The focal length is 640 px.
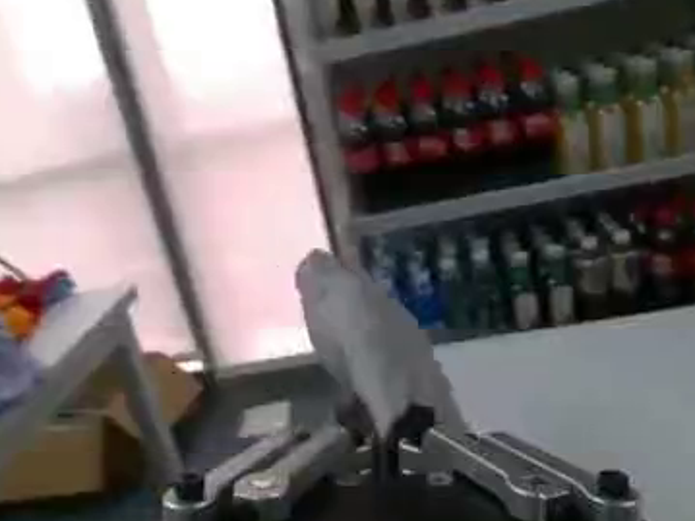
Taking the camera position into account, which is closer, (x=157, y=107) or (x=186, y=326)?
(x=157, y=107)

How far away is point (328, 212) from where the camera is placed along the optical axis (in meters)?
1.25

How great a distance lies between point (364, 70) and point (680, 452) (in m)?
1.32

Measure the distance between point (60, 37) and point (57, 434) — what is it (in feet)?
3.87

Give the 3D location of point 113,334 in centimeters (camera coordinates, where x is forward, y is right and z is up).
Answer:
(99.9, -36.8, -11.6)

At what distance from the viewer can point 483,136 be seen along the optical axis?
1.29m

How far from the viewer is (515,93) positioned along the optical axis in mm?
1276

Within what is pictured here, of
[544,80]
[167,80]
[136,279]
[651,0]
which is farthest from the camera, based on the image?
[136,279]

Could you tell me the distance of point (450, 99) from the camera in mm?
1297

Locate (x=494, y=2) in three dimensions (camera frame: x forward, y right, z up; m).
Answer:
(1.226, 0.282, 0.495)

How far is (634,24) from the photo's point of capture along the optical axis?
5.000 ft

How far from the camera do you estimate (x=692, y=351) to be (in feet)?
1.73

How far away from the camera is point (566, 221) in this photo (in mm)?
1479

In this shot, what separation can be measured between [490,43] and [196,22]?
2.857 ft

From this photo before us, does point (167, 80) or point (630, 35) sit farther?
point (167, 80)

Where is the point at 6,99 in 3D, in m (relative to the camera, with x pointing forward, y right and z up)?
(2.001, -1.079, 0.508)

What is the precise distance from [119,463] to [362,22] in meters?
1.43

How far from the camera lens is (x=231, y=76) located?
6.261 feet

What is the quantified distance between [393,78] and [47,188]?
49.28 inches

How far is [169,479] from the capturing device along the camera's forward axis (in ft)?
3.76

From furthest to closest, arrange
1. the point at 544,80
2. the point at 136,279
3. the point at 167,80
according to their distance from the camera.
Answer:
1. the point at 136,279
2. the point at 167,80
3. the point at 544,80

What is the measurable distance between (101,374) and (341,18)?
1.48 meters

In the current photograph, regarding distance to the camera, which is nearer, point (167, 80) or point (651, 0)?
point (651, 0)
